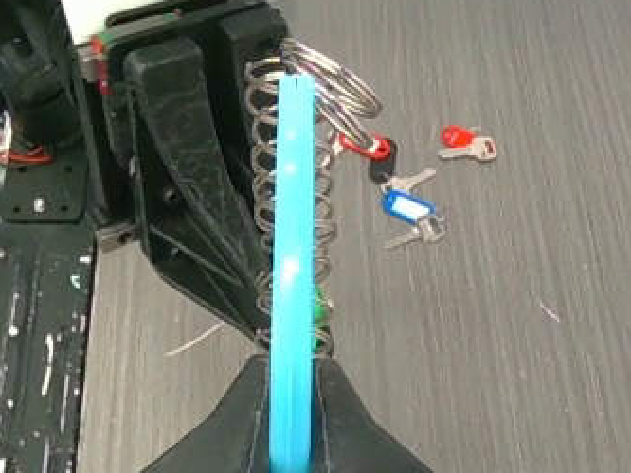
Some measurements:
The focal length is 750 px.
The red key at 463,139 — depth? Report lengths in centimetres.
The red key at 463,139 has a depth from the camera of 68.6cm.
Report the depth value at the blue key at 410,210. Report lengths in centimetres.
From the viewpoint of this photo, the blue key at 410,210 is 64.5cm away.
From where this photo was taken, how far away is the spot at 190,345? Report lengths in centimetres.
From the viewpoint of this photo, the spot at 190,345 is 58.4cm away.
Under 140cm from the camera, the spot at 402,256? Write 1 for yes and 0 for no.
1
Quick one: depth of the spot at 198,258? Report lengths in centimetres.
The spot at 198,258 is at a depth of 27.7cm.
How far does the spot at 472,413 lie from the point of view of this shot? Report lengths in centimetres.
The camera is separated from the spot at 472,413 by 56.9cm.
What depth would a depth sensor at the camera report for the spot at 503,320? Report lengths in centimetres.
The spot at 503,320 appears at a camera distance of 60.6cm.
